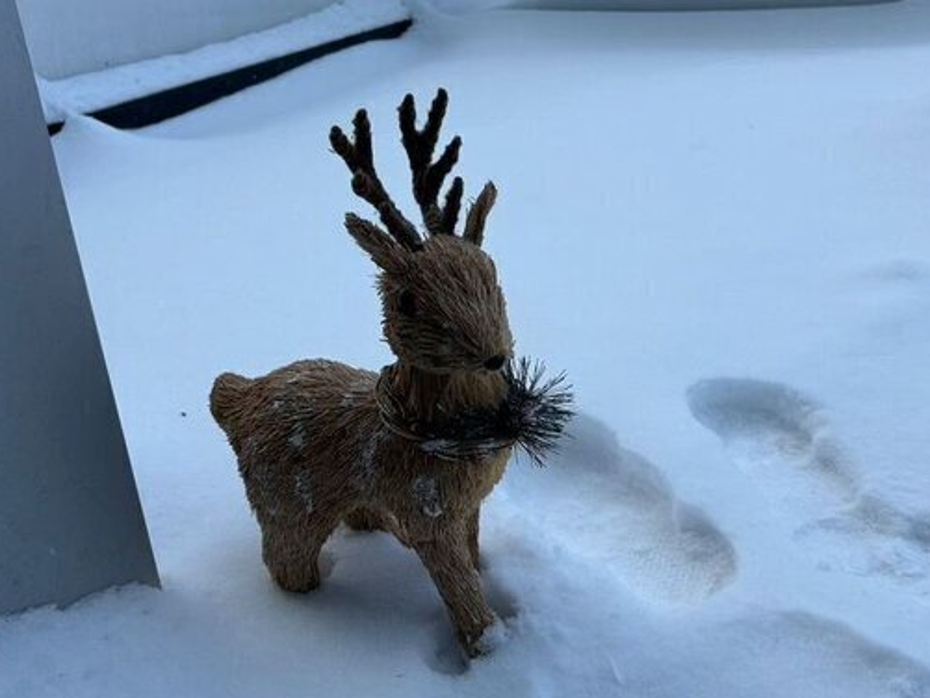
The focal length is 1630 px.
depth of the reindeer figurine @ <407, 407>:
126.8 centimetres
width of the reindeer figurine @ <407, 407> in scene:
27.5 centimetres
